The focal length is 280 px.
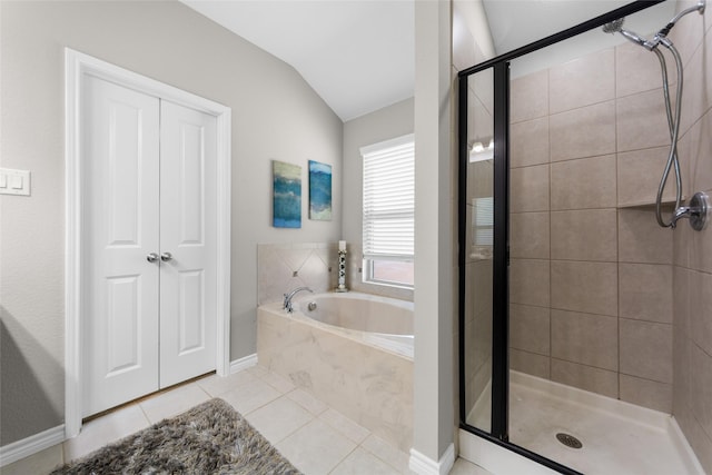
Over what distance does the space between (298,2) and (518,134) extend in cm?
181

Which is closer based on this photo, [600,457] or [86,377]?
[600,457]

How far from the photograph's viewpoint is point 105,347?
65.3 inches

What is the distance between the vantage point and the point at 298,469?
1259 millimetres

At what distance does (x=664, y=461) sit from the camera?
1280 millimetres

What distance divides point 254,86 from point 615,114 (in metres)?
2.51

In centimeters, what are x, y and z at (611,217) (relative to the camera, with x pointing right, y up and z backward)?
(153, 12, -168)

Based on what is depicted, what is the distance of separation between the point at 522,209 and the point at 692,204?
0.83 metres

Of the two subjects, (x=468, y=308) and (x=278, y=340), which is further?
(x=278, y=340)

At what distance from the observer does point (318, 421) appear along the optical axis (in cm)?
160

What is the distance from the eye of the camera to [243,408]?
1709 millimetres

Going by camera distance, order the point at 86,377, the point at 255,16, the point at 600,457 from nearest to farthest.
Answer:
the point at 600,457 → the point at 86,377 → the point at 255,16

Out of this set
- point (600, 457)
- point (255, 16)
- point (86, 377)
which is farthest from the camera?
point (255, 16)

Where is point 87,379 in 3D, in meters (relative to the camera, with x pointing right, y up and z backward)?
(-1.52, -0.80, -1.59)

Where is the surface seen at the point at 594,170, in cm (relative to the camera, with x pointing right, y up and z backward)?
(147, 41, -173)

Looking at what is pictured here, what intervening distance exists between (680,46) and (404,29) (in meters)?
1.56

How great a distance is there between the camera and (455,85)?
1.33m

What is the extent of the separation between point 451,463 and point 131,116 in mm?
2602

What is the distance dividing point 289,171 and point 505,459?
7.89 ft

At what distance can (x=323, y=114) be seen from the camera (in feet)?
9.48

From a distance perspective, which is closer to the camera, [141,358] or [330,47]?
[141,358]

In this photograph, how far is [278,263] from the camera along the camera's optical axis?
2.47 m

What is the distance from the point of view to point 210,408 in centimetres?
169
